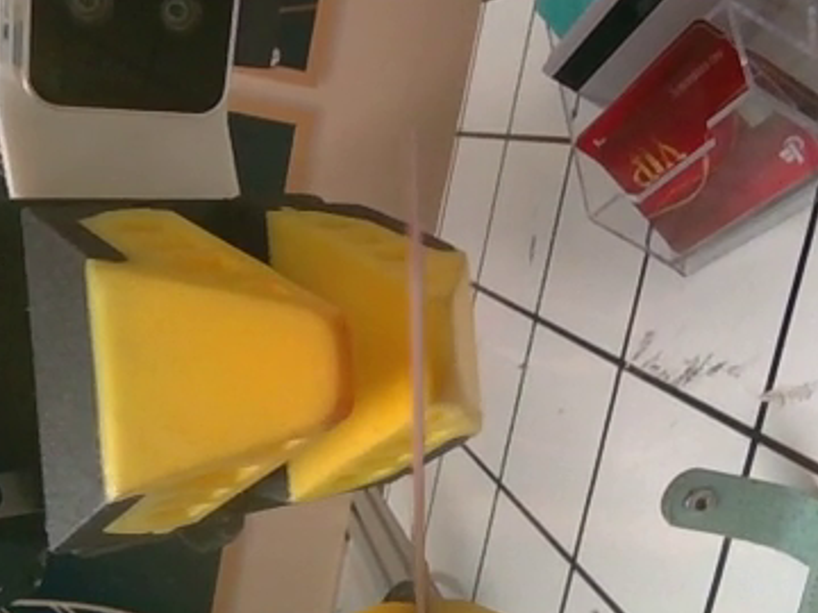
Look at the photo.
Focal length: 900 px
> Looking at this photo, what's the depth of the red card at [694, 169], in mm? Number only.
326
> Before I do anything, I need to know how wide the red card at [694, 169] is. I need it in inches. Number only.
2.5
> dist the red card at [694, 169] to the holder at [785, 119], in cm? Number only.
4.3
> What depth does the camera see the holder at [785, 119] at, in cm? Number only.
28.8
